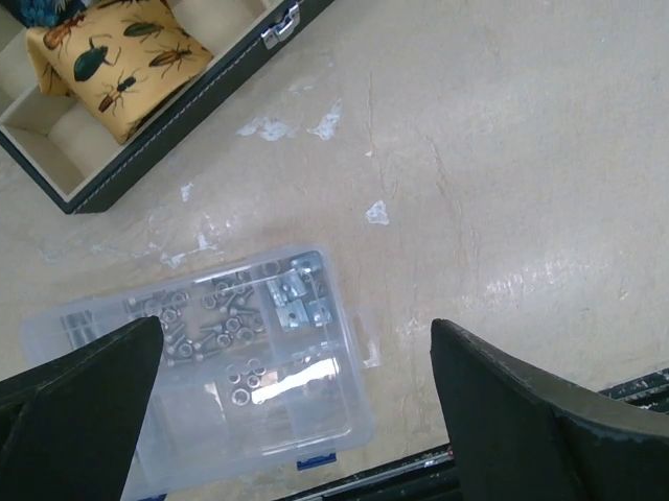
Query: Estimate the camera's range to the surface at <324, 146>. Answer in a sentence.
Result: The depth is 31.0 cm.
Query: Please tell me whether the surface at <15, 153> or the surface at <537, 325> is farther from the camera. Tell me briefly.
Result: Farther: the surface at <537, 325>
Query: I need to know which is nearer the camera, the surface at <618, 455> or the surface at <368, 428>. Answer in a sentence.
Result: The surface at <618, 455> sits closer.
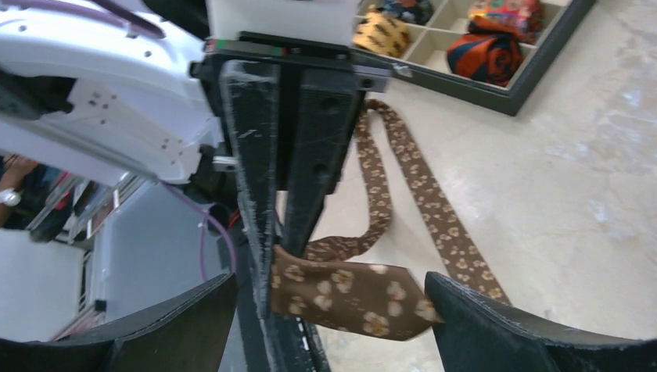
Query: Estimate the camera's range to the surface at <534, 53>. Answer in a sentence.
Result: The depth is 38.4 cm.
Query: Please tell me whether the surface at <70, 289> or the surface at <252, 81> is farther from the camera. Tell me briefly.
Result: Farther: the surface at <70, 289>
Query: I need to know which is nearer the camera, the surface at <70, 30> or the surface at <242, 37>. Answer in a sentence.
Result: The surface at <242, 37> sits closer.
